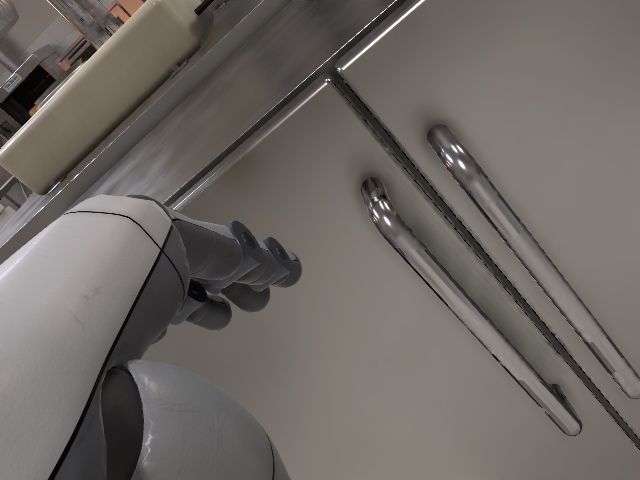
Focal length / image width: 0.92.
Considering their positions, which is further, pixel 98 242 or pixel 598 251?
pixel 598 251

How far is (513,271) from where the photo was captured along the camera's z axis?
0.384 meters

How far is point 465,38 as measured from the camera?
31.0 centimetres

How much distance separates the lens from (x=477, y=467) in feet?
1.552

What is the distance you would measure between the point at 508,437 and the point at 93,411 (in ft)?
1.423

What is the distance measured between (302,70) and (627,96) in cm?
18.6

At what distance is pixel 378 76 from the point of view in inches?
12.46

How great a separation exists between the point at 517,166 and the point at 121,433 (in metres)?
0.306

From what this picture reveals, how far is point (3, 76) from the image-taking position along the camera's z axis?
5886 mm

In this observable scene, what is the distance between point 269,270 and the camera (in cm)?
19.6

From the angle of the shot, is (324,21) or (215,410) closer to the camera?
(215,410)

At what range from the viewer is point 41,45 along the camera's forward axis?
577.2cm

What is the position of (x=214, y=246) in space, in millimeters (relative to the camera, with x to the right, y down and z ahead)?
(-29, 2, 162)

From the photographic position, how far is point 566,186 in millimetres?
357

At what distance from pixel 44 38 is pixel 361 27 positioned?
6.327 m

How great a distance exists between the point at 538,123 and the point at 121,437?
1.005ft

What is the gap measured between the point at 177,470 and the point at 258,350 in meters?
0.310

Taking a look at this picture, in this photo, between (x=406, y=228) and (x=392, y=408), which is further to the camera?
(x=392, y=408)

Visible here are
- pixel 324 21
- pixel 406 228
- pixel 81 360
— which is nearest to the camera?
pixel 81 360

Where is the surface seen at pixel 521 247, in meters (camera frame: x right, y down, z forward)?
(0.109, 0.004, 0.320)

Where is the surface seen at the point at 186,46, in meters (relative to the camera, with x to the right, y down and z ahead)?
(-0.161, -0.234, 0.714)

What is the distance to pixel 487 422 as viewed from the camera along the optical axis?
44.9 cm

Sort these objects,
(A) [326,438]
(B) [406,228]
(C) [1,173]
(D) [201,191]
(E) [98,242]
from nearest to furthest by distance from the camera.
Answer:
1. (E) [98,242]
2. (B) [406,228]
3. (D) [201,191]
4. (A) [326,438]
5. (C) [1,173]
